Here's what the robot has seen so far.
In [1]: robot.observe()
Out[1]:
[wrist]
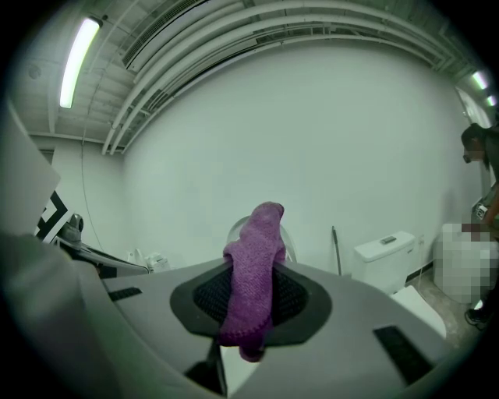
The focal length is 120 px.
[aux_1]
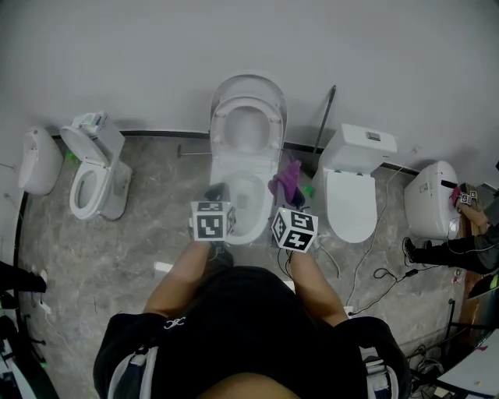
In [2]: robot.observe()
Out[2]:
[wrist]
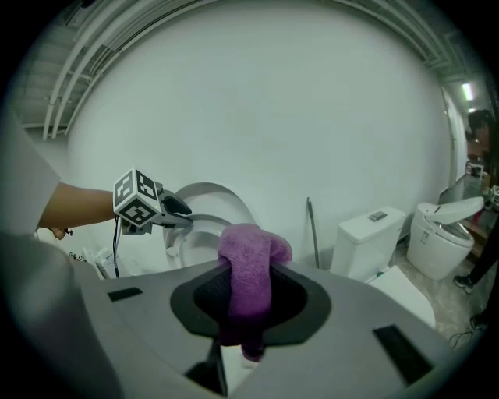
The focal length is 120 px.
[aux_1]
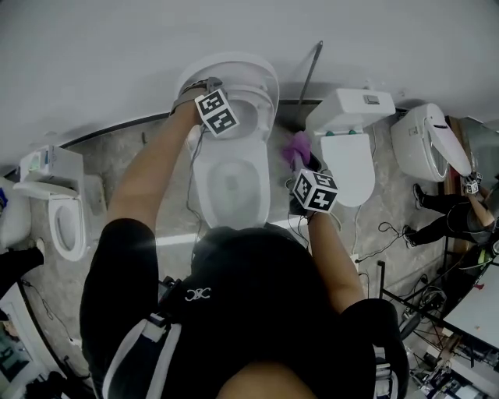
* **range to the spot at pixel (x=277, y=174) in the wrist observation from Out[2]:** 25.0 inches
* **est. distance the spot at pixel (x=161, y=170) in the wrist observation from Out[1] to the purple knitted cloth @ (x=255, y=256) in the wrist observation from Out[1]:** 67.1 inches
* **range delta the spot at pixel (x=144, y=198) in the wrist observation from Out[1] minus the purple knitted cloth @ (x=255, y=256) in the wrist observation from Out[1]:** 53.5 inches
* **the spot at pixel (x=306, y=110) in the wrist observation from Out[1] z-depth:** 29.5 inches
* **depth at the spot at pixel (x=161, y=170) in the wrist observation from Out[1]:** 49.9 inches
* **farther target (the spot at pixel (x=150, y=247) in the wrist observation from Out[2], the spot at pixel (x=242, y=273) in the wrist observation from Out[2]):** the spot at pixel (x=150, y=247) in the wrist observation from Out[2]
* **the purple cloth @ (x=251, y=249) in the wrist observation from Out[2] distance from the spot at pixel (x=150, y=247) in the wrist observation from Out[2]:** 49.0 inches
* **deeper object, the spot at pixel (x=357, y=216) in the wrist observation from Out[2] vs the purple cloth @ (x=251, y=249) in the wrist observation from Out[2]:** the spot at pixel (x=357, y=216) in the wrist observation from Out[2]
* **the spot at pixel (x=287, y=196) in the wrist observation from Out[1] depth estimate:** 32.9 inches
